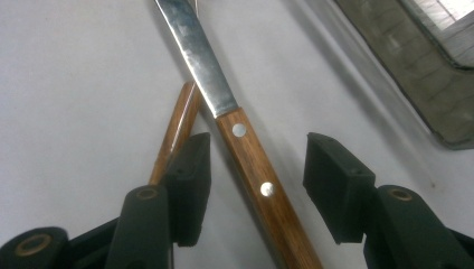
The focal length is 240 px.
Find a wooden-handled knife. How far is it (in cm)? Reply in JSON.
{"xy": [281, 222], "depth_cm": 10.2}
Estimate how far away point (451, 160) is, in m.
0.122
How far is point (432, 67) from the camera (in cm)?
10.4
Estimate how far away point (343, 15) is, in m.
0.134
